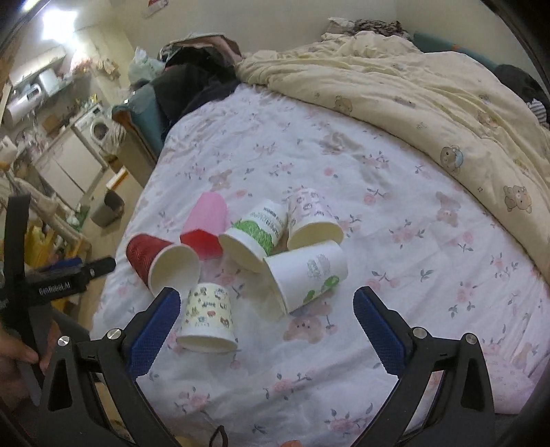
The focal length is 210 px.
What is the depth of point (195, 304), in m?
0.218
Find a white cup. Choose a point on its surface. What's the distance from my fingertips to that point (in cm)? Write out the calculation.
Where the fingertips would meet: pixel (267, 287), depth ~ 12.9 cm
White cup: pixel (254, 235), depth ~ 25.3 cm
Ahead = object depth - fingertip depth = 25.3 - 12.9 = 12.4 cm
Right of the fingertips ~ -1.5 cm
Down from the fingertips ~ -2.9 cm
Straight-line distance = sqrt(ahead**2 + right**2 + down**2) = sqrt(12.4**2 + (-1.5)**2 + (-2.9)**2) = 12.8 cm
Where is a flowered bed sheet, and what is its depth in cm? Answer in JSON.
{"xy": [304, 376], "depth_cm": 17.6}
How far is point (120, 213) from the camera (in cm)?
131.8
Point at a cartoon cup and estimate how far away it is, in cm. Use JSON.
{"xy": [207, 326], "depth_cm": 19.4}
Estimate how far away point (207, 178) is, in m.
0.437
